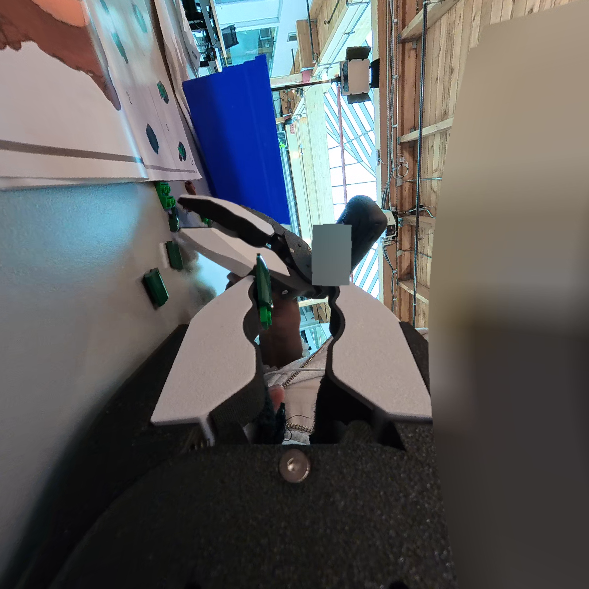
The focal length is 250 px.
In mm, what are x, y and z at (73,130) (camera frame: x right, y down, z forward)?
(-74, -55, 82)

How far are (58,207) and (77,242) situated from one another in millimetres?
11

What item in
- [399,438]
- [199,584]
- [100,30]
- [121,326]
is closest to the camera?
[199,584]

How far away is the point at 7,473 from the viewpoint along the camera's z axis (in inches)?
2.00

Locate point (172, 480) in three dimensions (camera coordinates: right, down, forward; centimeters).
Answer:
(-2.4, 3.6, 4.8)

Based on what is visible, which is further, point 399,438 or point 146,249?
point 146,249

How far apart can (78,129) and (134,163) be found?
0.03 metres

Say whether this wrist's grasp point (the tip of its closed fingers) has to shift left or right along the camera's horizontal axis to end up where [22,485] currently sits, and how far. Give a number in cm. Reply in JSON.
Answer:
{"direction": "left", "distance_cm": 5.8}

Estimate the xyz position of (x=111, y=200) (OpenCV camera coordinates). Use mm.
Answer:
(-81, -41, 109)

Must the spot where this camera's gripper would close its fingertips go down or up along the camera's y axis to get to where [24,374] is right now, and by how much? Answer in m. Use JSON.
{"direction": "down", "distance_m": 0.027}

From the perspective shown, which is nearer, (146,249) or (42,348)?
(42,348)

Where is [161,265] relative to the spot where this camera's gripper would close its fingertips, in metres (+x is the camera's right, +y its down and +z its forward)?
(-0.078, -0.008, 0.001)

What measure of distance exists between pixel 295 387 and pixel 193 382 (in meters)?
0.28

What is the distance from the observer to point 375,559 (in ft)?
0.13

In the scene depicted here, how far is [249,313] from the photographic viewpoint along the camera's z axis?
9.8 centimetres

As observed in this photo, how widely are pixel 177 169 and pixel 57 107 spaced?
0.522ft

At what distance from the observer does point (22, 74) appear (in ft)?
0.23

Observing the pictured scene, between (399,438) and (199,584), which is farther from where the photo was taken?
(399,438)

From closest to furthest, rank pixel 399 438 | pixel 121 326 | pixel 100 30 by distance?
pixel 399 438 < pixel 121 326 < pixel 100 30

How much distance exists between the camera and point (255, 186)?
14.69 inches

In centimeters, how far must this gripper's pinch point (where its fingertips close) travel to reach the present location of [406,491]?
11.0

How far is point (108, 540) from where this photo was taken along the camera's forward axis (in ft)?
0.13

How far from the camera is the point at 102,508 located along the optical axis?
0.156ft

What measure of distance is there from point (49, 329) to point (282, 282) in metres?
0.15

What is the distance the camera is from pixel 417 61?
3.58 metres

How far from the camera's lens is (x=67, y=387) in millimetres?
68

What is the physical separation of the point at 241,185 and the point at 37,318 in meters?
0.35
